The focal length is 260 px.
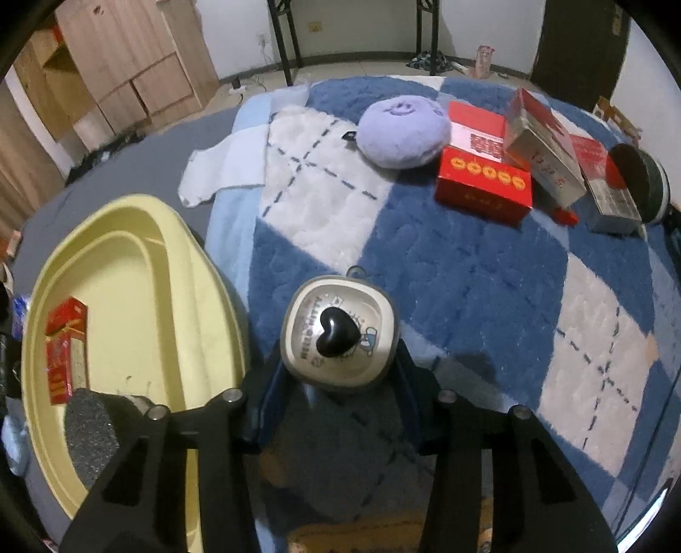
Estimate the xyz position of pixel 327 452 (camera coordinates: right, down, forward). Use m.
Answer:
(-0.006, 0.077, 0.102)

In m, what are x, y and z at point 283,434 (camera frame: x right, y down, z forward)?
(-0.027, 0.071, 0.106)

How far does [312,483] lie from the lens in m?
0.10

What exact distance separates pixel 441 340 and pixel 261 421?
0.281 feet

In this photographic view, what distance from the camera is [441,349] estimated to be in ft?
0.37

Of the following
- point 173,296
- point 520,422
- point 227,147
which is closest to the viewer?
point 520,422

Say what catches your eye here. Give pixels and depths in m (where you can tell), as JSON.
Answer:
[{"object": "small red box", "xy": [66, 349]}, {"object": "yellow tray", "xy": [170, 272], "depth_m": 0.105}, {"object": "purple plush cushion", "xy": [402, 132], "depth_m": 0.121}, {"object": "white towel", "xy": [221, 175], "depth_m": 0.163}, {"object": "dark grey round sponge", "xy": [92, 436]}, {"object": "black heart knob", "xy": [339, 336], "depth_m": 0.088}]

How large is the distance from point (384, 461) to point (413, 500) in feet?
0.09

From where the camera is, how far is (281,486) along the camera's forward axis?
0.10 meters

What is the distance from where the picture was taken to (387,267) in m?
0.13

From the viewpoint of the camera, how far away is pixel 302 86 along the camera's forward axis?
200 millimetres

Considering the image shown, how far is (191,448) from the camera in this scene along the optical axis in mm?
64

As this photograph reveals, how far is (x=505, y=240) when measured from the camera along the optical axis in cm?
12.6

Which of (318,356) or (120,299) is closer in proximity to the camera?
(318,356)

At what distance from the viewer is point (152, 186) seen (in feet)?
0.59

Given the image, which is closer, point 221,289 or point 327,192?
point 221,289

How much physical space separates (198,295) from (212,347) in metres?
0.03

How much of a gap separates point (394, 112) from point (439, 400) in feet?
0.48
